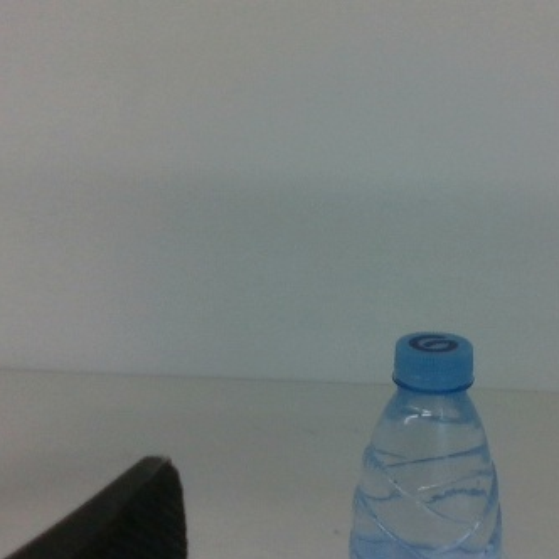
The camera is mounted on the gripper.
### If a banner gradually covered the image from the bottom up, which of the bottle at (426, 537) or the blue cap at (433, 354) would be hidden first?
the bottle

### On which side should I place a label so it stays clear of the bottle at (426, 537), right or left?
left

